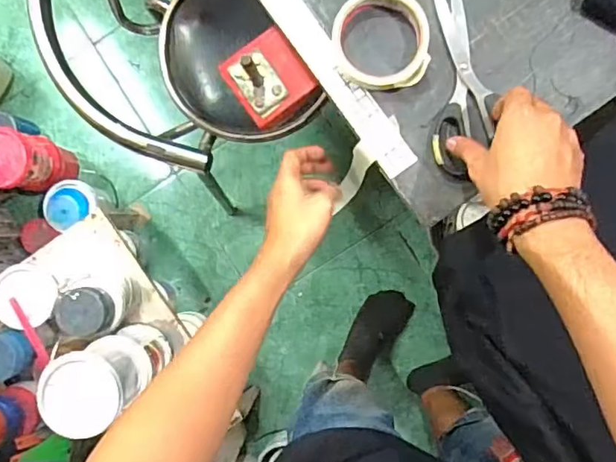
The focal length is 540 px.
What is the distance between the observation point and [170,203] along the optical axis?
144.0 centimetres

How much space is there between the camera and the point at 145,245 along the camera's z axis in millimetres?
1446

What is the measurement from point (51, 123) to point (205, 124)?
73.4 centimetres

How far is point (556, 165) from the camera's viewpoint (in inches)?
16.42

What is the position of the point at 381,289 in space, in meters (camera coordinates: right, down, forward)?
(0.195, 0.153, 1.413)

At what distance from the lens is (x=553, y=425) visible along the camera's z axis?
49.0 cm

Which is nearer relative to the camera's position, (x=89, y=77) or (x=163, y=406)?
(x=163, y=406)

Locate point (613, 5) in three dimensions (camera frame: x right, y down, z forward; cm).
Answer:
(29.6, -21.9, 51.5)

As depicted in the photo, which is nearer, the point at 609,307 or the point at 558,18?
the point at 609,307

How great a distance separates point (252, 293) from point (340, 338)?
0.97 meters

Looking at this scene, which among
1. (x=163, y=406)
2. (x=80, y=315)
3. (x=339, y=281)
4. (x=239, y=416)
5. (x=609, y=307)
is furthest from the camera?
(x=339, y=281)

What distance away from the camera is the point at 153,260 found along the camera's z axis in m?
1.45

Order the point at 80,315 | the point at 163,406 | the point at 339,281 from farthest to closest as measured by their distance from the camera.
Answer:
the point at 339,281 → the point at 80,315 → the point at 163,406

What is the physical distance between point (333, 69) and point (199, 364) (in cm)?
30.8

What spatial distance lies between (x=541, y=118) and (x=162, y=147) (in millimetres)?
487

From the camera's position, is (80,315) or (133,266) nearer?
(80,315)

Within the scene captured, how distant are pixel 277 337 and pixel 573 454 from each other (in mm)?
992

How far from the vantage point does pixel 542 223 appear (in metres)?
0.39

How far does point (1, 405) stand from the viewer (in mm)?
1049

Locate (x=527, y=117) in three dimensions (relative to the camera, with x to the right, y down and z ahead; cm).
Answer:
(17.5, -9.1, 42.5)

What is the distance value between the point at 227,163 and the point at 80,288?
20.36 inches

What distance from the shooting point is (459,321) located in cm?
53.3

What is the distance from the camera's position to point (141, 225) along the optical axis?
143.2 centimetres
